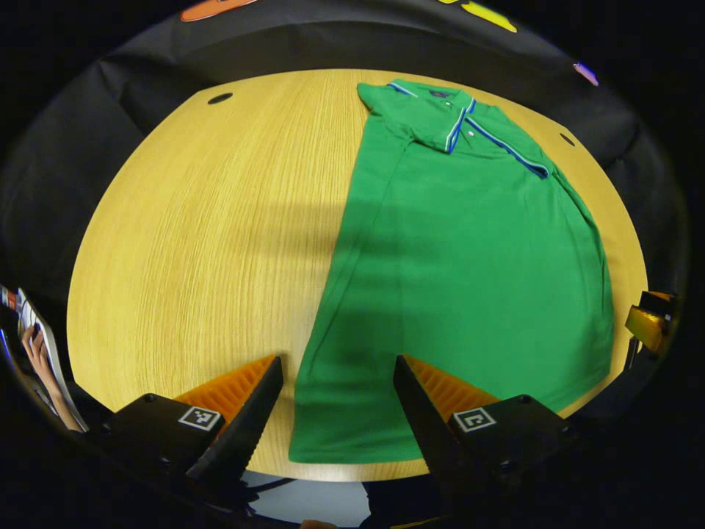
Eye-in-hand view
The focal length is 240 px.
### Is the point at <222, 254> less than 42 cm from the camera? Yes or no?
Yes.

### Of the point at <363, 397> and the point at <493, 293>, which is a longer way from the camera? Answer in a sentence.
That's the point at <493, 293>.

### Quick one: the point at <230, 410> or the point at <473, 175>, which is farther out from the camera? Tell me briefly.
Looks like the point at <473, 175>.

